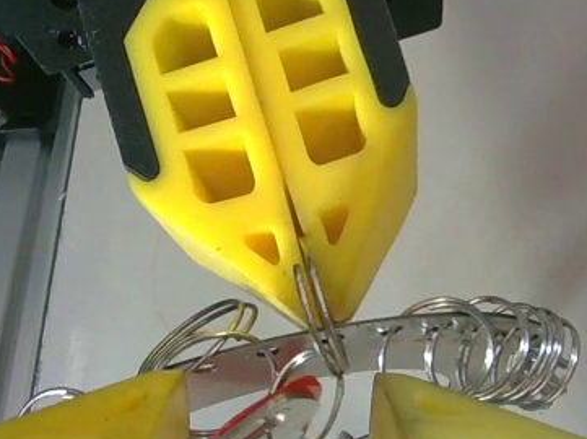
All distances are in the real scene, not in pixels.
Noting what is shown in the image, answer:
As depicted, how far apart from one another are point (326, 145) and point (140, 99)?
33mm

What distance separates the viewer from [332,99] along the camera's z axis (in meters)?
0.106

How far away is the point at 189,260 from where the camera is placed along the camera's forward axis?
1.106 feet

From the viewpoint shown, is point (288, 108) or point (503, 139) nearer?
point (288, 108)

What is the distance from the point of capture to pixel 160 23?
4.31 inches

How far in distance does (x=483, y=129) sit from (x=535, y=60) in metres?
0.074

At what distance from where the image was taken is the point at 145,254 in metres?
0.340

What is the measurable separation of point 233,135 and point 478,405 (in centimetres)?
5.6

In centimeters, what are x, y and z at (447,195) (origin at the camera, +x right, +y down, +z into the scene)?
(8.6, -1.4, 35.9)

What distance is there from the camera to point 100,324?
0.319 m

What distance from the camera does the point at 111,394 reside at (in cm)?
8.3

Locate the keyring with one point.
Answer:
(472, 345)

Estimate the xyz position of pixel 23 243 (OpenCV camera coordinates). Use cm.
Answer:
(-14.8, 1.3, 34.6)

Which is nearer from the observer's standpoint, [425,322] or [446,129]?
[425,322]

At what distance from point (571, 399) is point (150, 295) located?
8.05 inches

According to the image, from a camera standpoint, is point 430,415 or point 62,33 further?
point 62,33

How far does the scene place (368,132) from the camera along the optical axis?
10.6 cm

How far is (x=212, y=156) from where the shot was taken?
0.357 ft
